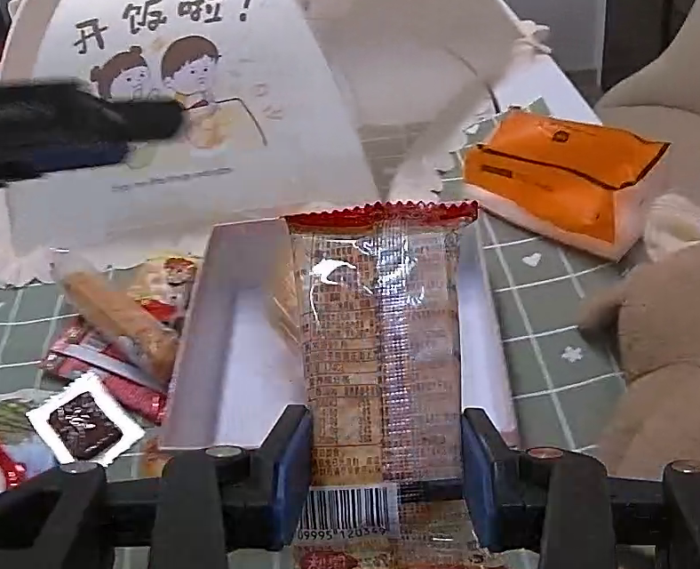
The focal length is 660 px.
Find an orange tissue pack. Give the pixel, then the depth in centimetres.
[562, 178], 49.9cm
Which is nearer in depth, the point at [102, 243] or the point at [560, 59]? Use a full sentence.
Between the point at [102, 243] and the point at [560, 59], the lens is nearest to the point at [102, 243].
Is a long white box visible? Yes or no?
Yes
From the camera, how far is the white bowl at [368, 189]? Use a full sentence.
This image doesn't seem to have a white bowl in it.
Find the depth of the point at [284, 179]. Use a full sentence.
The point at [284, 179] sits 56.9cm from the camera.
